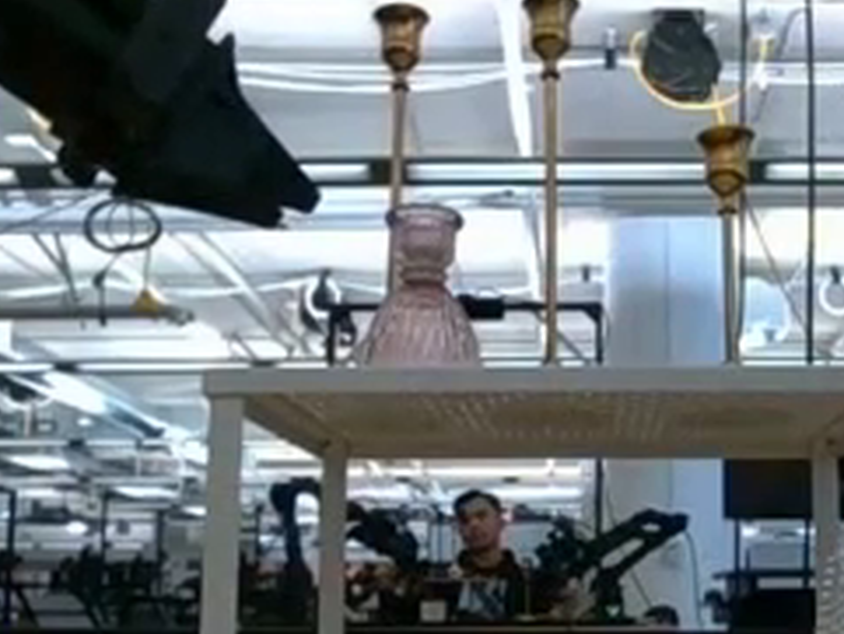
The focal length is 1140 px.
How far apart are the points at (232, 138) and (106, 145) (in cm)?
8.8
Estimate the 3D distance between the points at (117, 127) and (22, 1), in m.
0.072
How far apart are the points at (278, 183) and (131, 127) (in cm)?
8.1
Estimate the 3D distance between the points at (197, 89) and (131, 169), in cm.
10.0
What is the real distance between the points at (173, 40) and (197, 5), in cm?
1.6
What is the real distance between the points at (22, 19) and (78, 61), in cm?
2.4
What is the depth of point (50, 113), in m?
0.478
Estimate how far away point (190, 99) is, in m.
0.449
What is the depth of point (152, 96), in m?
0.414
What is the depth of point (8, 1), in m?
0.447
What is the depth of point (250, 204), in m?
0.551
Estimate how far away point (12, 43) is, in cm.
45.4
